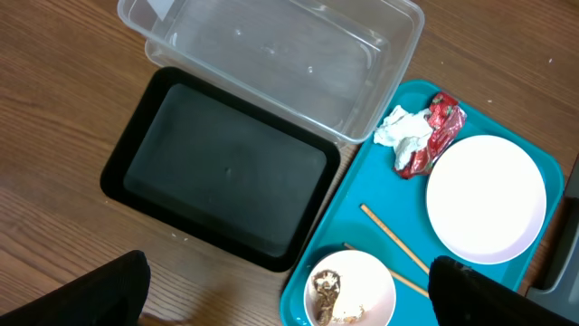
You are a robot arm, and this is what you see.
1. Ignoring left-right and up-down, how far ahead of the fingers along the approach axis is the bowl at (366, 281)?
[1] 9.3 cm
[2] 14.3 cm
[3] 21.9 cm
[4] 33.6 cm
[3] 21.9 cm
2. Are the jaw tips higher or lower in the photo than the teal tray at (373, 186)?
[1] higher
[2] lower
[2] lower
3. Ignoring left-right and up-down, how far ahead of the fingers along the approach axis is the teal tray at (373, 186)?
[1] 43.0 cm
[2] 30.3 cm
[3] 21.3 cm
[2] 30.3 cm
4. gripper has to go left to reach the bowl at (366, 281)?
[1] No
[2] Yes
[1] No
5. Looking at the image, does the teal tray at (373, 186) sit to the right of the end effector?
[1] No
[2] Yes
[2] Yes
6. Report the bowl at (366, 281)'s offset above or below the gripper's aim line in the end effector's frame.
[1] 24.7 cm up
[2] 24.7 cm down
[2] 24.7 cm down
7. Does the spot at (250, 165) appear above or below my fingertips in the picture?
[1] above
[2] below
[1] above
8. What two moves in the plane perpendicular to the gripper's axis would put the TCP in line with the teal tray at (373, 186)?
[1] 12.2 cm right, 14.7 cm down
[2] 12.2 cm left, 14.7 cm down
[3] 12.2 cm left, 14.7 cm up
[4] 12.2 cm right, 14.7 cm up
[1] 12.2 cm right, 14.7 cm down
